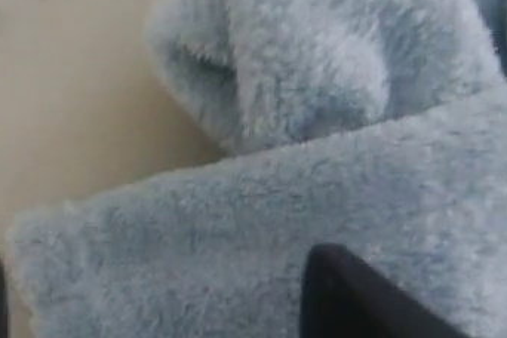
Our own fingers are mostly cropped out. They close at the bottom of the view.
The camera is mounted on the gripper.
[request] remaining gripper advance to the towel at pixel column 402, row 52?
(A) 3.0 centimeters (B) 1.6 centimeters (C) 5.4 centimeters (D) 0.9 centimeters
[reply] (C)
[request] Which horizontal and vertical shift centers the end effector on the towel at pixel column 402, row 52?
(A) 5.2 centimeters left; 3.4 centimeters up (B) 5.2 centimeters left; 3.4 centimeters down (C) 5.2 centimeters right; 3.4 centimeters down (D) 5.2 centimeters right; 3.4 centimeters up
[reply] (D)
